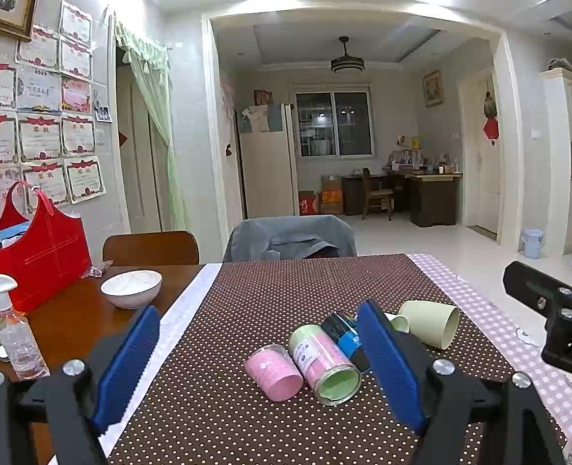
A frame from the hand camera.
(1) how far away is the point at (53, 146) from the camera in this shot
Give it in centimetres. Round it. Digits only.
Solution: 93
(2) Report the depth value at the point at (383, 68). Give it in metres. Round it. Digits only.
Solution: 4.38
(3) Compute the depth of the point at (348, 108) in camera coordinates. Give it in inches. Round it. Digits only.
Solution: 183
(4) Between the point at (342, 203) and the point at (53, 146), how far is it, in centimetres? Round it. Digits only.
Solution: 438
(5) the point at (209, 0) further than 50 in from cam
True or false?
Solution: true
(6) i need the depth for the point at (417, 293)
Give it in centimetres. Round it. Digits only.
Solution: 67
